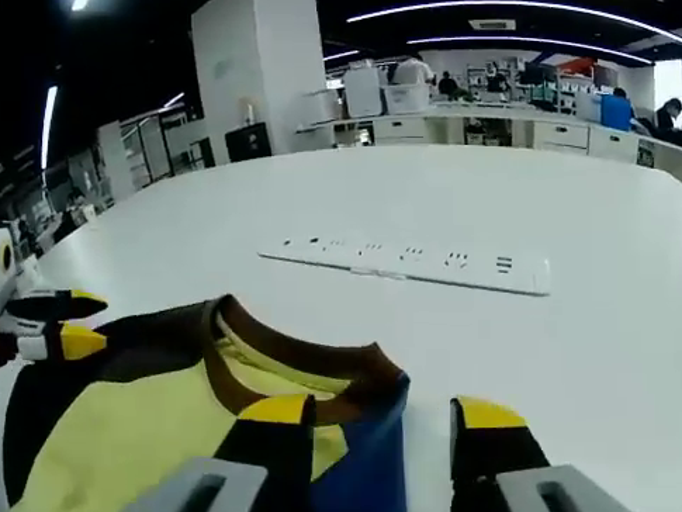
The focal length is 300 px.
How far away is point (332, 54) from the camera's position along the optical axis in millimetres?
5341

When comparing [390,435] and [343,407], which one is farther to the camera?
[343,407]

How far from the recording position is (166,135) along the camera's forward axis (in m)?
5.20

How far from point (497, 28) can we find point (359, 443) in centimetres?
695.0

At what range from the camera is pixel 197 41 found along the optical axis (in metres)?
2.31

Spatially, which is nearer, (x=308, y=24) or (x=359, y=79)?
(x=359, y=79)

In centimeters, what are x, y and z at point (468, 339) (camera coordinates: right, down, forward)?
(8.1, 5.4, 17.3)

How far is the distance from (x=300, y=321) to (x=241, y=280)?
104mm

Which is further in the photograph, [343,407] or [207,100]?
[207,100]

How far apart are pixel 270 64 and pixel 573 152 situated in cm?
256.5

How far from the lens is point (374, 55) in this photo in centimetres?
565.2

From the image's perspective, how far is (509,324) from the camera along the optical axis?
17.4 cm

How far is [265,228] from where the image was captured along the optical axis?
403 mm

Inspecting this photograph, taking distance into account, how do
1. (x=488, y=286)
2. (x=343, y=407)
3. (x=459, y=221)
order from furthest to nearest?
1. (x=459, y=221)
2. (x=488, y=286)
3. (x=343, y=407)

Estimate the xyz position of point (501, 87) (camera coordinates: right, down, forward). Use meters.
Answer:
(2.810, -3.110, 4.190)

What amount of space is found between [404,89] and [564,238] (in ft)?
6.55

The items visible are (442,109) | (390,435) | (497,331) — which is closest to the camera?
(390,435)

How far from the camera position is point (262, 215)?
1.490 feet

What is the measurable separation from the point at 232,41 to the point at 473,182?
290.6cm

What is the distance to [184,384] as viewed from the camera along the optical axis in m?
0.17

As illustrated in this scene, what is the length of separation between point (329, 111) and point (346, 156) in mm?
1840

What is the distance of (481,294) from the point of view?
0.21 metres

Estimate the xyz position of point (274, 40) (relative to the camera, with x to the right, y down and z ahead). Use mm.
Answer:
(-688, -2022, 2212)
